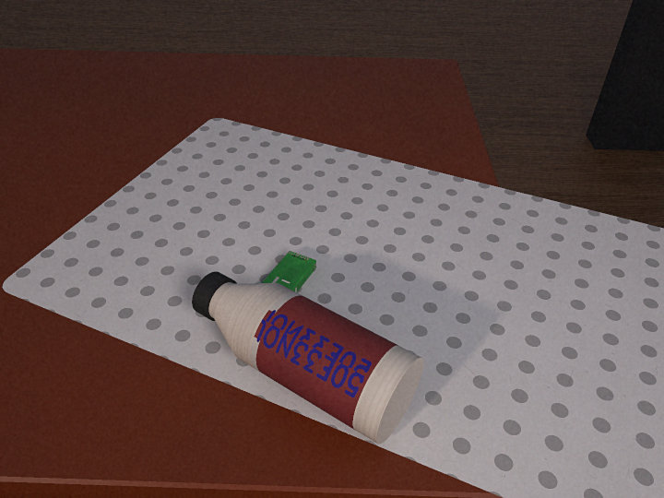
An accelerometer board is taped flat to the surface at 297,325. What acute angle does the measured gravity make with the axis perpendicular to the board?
14°
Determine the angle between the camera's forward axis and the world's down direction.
49°
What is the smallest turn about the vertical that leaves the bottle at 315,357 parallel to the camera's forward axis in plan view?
56°
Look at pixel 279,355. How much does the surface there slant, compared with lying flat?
58°
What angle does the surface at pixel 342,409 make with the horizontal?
80°
